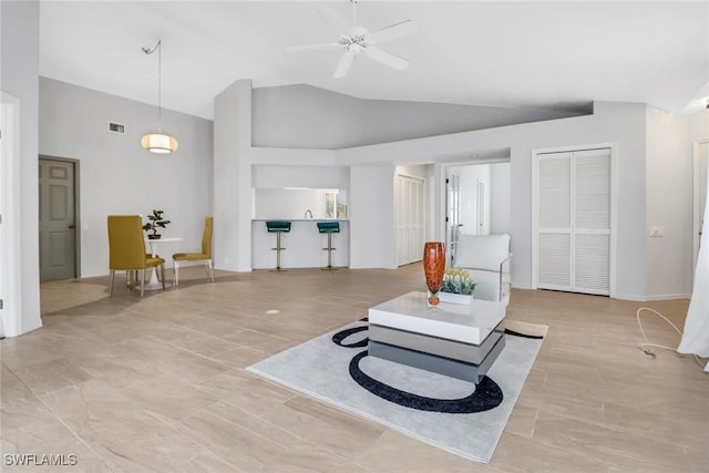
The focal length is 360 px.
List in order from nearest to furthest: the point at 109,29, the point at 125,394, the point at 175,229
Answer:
the point at 125,394
the point at 109,29
the point at 175,229

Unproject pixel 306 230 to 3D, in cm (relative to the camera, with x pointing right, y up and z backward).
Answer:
(-112, 13, -832)

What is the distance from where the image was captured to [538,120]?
6.27 m

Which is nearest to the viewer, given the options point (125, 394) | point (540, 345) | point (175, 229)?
point (125, 394)

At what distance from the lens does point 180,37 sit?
575cm

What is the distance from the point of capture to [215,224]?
26.1 ft

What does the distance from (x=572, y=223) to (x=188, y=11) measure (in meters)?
6.37

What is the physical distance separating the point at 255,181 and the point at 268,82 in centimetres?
212

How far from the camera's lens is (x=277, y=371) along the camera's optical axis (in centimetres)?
255

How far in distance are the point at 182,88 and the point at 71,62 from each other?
1.83m

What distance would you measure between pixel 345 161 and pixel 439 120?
2145 millimetres

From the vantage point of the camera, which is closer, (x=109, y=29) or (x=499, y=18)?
(x=499, y=18)

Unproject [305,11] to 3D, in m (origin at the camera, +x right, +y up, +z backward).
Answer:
(-0.60, 2.75, -4.36)

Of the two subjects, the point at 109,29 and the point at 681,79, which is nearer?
the point at 681,79

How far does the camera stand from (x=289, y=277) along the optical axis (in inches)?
274

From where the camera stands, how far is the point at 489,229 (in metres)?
10.8

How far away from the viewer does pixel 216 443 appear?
174 centimetres

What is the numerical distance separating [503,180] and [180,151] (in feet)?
29.1

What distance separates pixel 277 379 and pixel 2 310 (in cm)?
289

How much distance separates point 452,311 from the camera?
2734 millimetres

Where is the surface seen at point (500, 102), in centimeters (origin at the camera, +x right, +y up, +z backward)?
(256, 236, -627)

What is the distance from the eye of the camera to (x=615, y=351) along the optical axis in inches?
118

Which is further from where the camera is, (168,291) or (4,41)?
(168,291)
